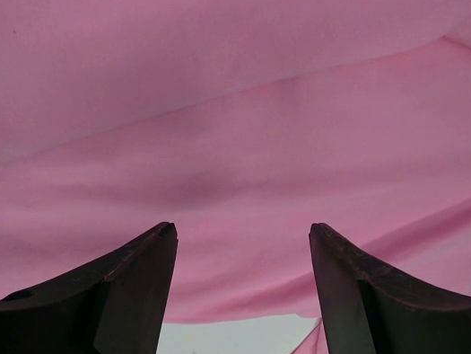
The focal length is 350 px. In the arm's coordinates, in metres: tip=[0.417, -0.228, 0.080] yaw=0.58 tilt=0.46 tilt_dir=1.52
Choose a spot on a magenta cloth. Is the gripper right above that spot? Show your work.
Magenta cloth: at (241, 106)
Spot straight below the gripper: (214, 166)
Offset right in the picture ≈ 0.015 m
Offset up in the picture ≈ 0.034 m
Picture right, in the arm's axes = (cos(yaw), sin(yaw)) = (cos(0.58), sin(0.58)) = (0.836, 0.548)
Picture up, in the arm's axes = (-sin(yaw), cos(yaw)) = (-0.548, 0.836)
Move = offset right * picture right + offset up * picture up = 0.015 * (0.836, 0.548) + 0.034 * (-0.548, 0.836) = (-0.006, 0.037) m
New position = tip + move = (0.417, -0.228) + (-0.006, 0.037) = (0.411, -0.191) m
Distance to move = sqrt((-0.006)^2 + 0.037^2) = 0.037 m
Lined up (within 0.02 m)? 0.037 >= 0.02, so no
